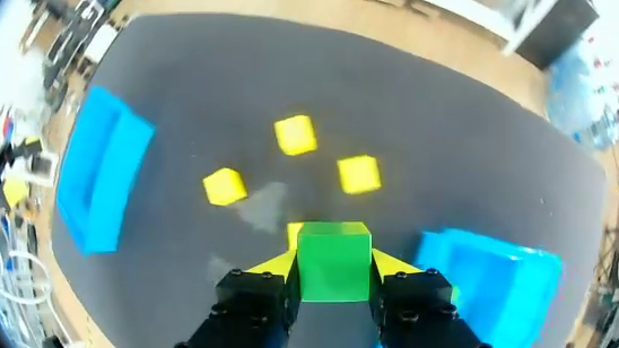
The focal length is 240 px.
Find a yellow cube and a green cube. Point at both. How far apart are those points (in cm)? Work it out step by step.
Yellow cube: pixel (359, 173), depth ≈ 22.4 cm
Green cube: pixel (333, 250), depth ≈ 10.0 cm
Difference across the image ≈ 3.6 cm
Depth difference = 22.4 - 10.0 = 12.4 cm
Distance = sqrt(difference across the image^2 + depth difference^2) = sqrt(3.6^2 + 12.4^2) = 12.9 cm
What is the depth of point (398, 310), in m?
0.070
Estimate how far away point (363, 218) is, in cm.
24.5
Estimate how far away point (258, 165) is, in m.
0.258
